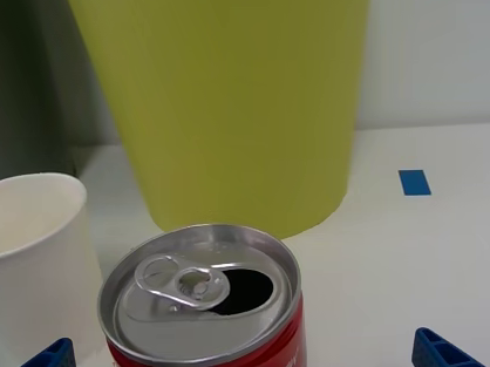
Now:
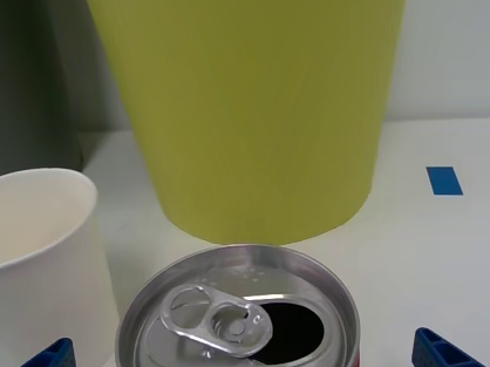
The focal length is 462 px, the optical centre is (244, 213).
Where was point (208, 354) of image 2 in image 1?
[175, 308]
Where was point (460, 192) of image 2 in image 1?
[429, 193]
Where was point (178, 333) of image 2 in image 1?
[150, 291]
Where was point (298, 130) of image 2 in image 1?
[271, 136]
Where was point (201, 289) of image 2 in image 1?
[170, 258]
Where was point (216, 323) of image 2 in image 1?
[183, 285]
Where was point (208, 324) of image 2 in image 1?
[175, 285]
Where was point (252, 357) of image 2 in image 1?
[212, 309]
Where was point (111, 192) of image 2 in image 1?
[103, 201]
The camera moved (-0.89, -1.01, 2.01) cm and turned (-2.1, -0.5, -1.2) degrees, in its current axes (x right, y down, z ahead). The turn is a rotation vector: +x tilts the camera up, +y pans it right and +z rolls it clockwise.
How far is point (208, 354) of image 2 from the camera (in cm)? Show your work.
In image 1: (175, 308)
Lens distortion: small
Without the rotation = (175, 308) rotated by (2.1, 0.5, 1.2) degrees = (178, 289)
Disparity in y = 289 − 354 = -65 px
Pixels from centre = 289 − 213 = 76 px
Depth = (focal length × move down − pixels from centre × move ahead) ÷ disparity = (462 × (-1.01) − 76 × 2.01) ÷ (-65) = (-466.62 − 152.76) ÷ (-65) = -619.38 ÷ (-65) = 9.5 cm
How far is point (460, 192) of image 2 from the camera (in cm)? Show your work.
In image 1: (429, 193)
Lens distortion: small
Without the rotation = (429, 193) rotated by (2.1, 0.5, 1.2) degrees = (435, 180)
Disparity in x = 435 − 460 = -25 px
Pixels from centre = 435 − 244 = 191 px
Depth = (focal length × move right − pixels from centre × move ahead) ÷ disparity = (462 × (-0.89) − 191 × 2.01) ÷ (-25) = (-411.18 − 383.91) ÷ (-25) = -795.09 ÷ (-25) = 31.8 cm
